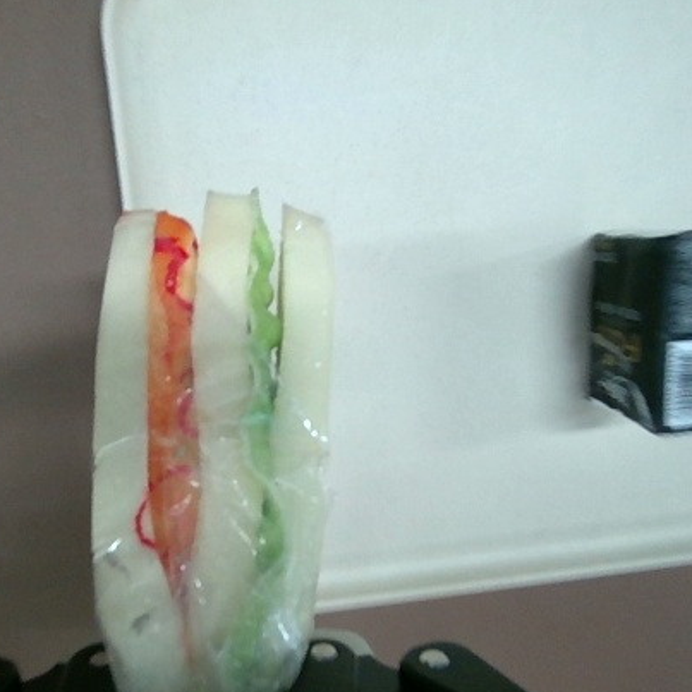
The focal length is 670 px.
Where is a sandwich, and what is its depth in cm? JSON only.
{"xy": [213, 512], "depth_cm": 10.3}
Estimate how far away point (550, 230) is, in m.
0.277
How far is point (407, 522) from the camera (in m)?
0.293
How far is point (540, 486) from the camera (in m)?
0.297
